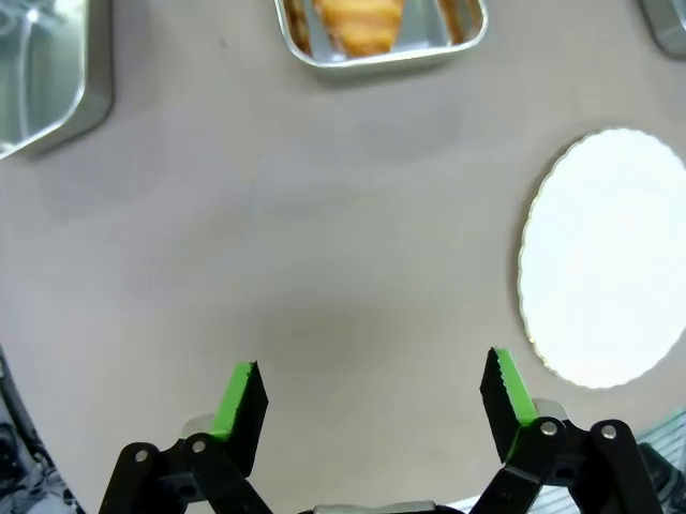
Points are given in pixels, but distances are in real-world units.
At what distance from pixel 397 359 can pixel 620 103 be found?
0.302m

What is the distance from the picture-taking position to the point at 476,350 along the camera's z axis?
0.977 feet

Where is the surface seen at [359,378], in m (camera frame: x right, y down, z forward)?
(0.007, 0.081, 0.298)

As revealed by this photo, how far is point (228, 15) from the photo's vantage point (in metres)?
0.246

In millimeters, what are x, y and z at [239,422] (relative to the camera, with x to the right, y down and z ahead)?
(-33, 44, 107)

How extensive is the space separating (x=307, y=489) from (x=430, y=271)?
224 mm

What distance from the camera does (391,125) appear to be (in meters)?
0.266

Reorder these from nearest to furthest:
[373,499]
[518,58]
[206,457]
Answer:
1. [206,457]
2. [518,58]
3. [373,499]

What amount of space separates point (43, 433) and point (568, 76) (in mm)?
618

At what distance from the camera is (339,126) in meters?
0.266

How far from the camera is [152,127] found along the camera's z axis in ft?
0.858

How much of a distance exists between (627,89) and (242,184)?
1.144 feet

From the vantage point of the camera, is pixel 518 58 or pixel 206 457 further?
pixel 518 58

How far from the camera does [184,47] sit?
25.0cm

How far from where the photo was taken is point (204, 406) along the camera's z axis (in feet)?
0.981

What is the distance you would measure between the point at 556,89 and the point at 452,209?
5.53 inches

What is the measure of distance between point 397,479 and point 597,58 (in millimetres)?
421

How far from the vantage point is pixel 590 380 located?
29.7 cm

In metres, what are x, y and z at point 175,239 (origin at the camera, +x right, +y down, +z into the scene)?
(-0.135, -0.029, 0.277)

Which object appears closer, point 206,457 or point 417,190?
point 206,457

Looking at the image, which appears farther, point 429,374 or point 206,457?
point 429,374

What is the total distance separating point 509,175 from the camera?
274mm

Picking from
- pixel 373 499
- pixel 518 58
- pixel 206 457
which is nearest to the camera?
pixel 206 457
